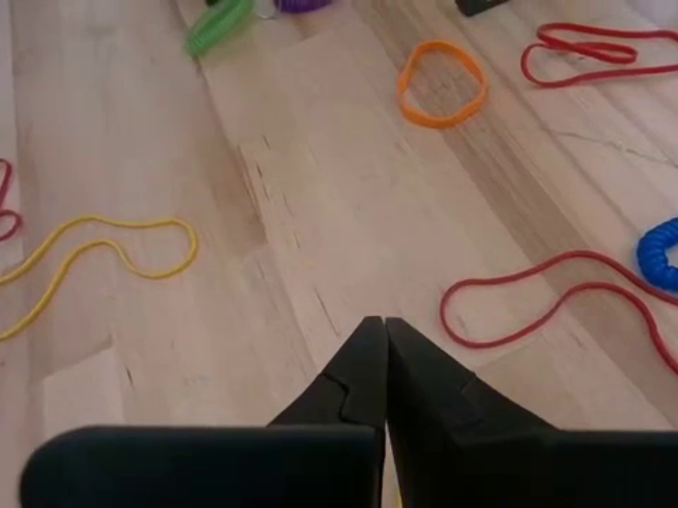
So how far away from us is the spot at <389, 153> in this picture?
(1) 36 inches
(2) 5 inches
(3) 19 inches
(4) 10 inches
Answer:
(4) 10 inches
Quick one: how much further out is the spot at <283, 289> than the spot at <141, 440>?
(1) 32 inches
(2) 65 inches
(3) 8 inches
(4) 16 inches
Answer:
(3) 8 inches
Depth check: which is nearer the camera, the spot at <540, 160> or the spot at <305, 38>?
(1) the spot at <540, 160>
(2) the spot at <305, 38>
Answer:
(1) the spot at <540, 160>
